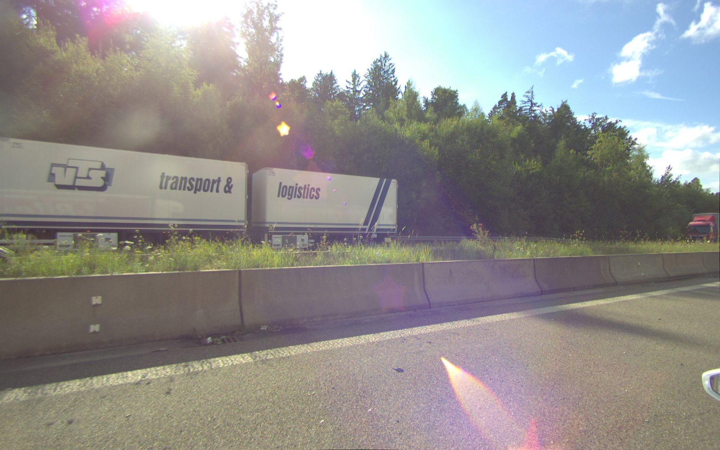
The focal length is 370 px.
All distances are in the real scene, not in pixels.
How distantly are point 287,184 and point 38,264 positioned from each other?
1438 cm

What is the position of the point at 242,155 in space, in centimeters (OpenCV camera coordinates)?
(-856, -493, 2630)

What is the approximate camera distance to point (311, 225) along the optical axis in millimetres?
18264

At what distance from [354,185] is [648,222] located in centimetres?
6177

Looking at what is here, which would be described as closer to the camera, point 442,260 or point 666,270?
point 442,260

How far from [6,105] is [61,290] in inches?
920

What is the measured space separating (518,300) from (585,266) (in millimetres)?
4107

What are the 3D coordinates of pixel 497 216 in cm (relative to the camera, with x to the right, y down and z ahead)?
(1484, -116, 4076)

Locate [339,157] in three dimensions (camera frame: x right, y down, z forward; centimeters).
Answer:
(-201, -599, 3276)

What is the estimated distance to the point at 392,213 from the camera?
2076 cm

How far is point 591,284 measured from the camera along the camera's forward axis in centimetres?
1018

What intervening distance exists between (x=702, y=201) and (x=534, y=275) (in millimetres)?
89386

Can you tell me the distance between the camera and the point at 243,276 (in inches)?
218

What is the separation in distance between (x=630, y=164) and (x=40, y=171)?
6838 cm

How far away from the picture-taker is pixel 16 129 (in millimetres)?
18522

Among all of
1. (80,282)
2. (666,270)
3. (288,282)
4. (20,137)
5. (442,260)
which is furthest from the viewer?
(20,137)

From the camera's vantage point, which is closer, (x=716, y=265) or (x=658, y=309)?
(x=658, y=309)

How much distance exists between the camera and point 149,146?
23.0 meters

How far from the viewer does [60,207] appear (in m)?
13.5

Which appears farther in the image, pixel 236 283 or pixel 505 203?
pixel 505 203

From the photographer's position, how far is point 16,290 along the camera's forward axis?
421 centimetres

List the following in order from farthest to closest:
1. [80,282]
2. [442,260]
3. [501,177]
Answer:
[501,177], [442,260], [80,282]

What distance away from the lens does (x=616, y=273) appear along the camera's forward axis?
36.2ft
